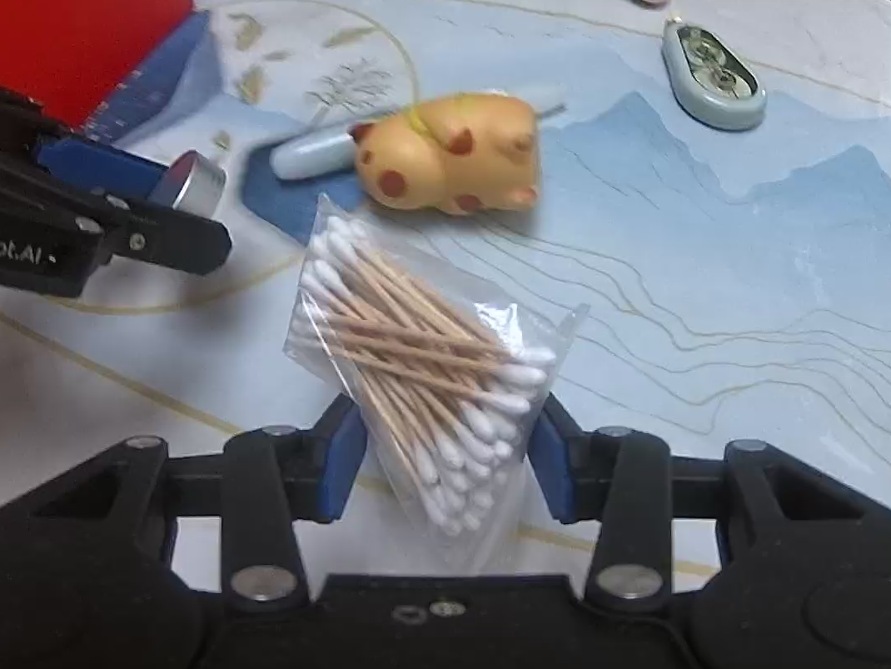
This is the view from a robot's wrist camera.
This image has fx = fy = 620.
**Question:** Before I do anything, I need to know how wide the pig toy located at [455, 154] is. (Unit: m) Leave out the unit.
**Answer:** 0.046

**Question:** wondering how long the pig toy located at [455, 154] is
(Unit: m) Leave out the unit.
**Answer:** 0.071

